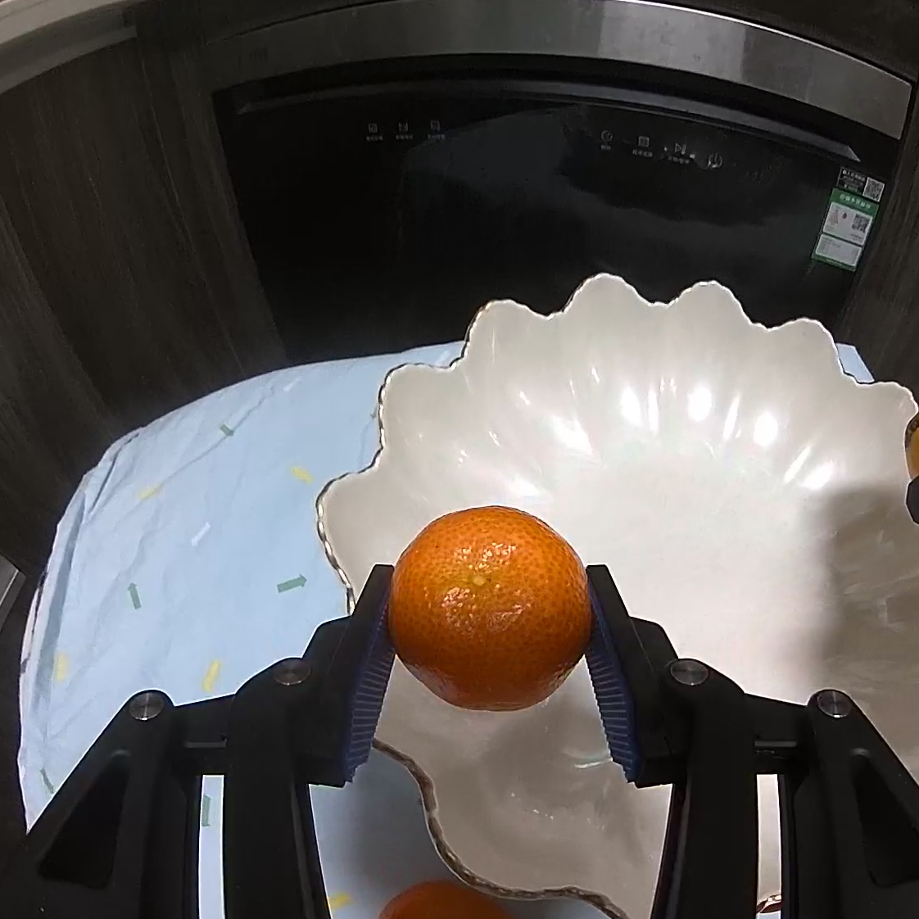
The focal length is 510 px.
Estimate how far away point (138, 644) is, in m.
0.187
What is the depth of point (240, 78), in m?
0.318
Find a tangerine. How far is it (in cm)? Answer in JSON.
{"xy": [487, 589], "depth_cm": 9.0}
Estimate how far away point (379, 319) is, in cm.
51.3
